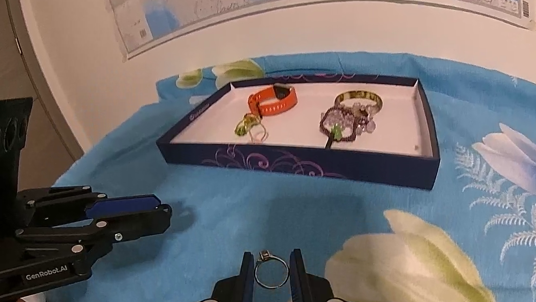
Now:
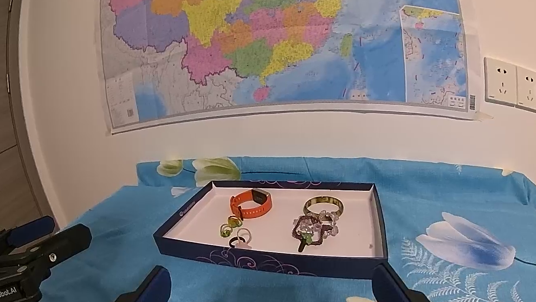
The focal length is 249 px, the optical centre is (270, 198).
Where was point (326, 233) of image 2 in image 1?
[360, 128]
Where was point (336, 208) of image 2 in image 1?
[374, 102]
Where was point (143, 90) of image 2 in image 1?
[152, 8]
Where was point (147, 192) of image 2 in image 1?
[163, 105]
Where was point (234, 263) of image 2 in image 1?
[243, 163]
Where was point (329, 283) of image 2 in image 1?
[362, 189]
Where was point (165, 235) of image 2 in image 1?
[172, 141]
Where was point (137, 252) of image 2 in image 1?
[143, 166]
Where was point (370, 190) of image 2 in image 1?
[414, 86]
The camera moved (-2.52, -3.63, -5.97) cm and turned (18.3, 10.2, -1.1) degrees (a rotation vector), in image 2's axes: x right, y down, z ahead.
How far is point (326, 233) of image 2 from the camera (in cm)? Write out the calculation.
Same point in image 1: (360, 128)
Lens distortion: too large to triangulate
Depth by eye ≈ 32.3 cm
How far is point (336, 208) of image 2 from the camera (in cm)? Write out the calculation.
Same point in image 1: (374, 102)
Lens distortion: too large to triangulate
Depth by eye ≈ 39.1 cm
